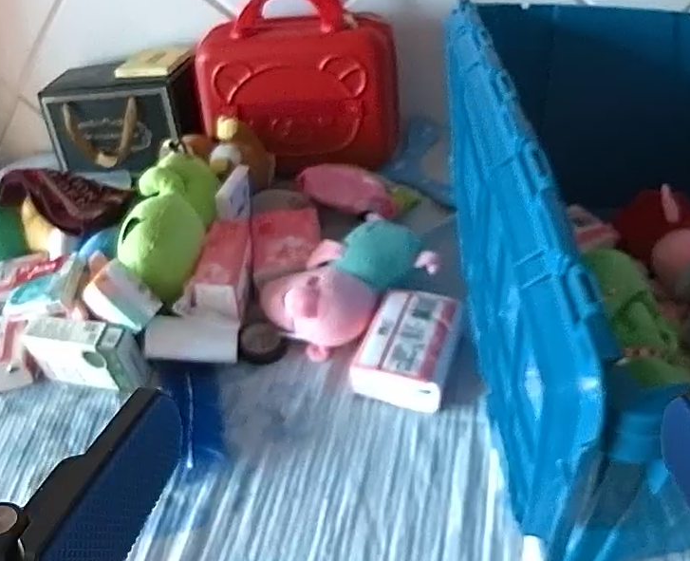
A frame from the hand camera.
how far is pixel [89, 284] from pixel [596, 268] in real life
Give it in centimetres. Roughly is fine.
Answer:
52
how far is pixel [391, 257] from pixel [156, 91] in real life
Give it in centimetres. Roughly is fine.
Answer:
47
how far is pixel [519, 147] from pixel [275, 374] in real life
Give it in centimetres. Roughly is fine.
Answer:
39
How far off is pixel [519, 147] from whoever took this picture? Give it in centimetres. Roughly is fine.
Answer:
33
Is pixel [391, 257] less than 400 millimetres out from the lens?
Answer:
no
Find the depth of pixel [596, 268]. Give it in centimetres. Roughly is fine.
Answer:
53
